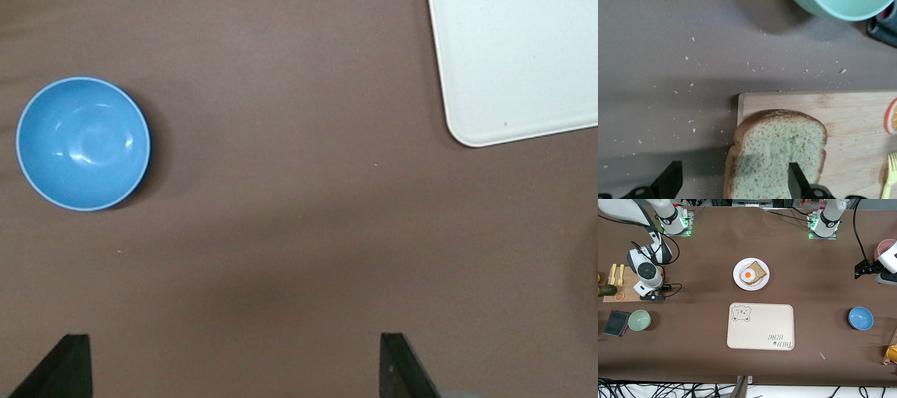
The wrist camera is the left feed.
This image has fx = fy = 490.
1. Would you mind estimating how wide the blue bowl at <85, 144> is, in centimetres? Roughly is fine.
That'd be about 13cm.
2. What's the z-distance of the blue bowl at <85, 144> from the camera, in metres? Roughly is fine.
I'd say 0.52m.
